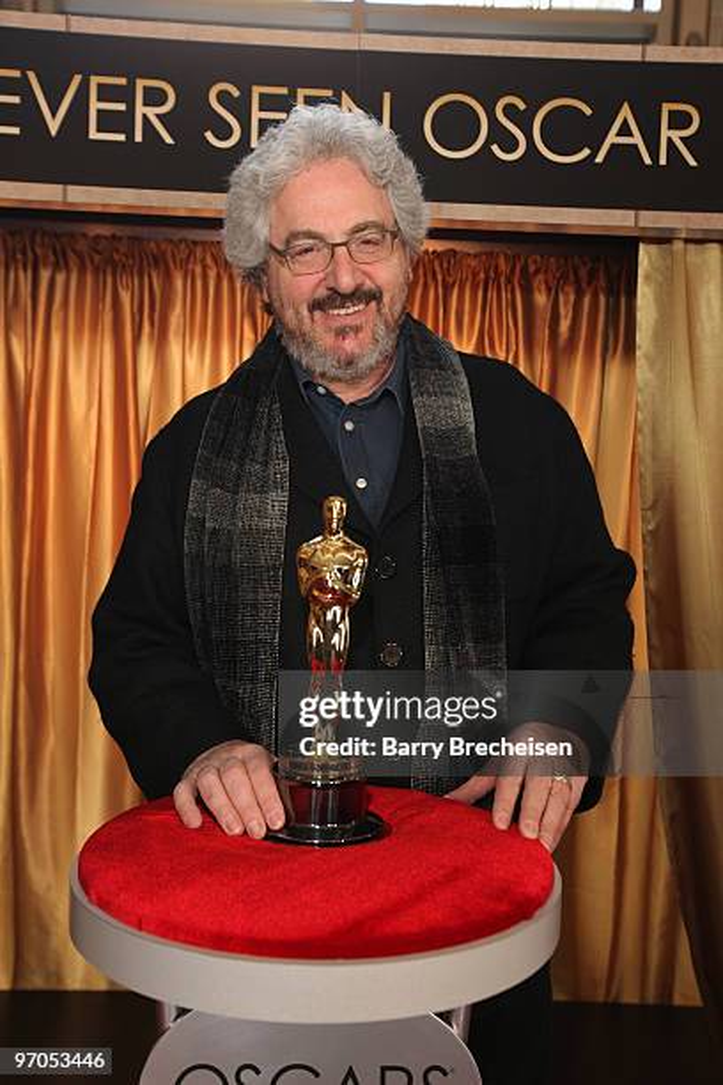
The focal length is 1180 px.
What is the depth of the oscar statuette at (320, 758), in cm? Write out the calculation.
Edges: (342, 498), (311, 847)
True size ≈ 29.5 cm
Size in the image = √((342 − 311)² + (847 − 498)²) = 350 px
Distance = focal length × true size / size in the image = 1180 × 29.5 / 350 = 99.5 cm
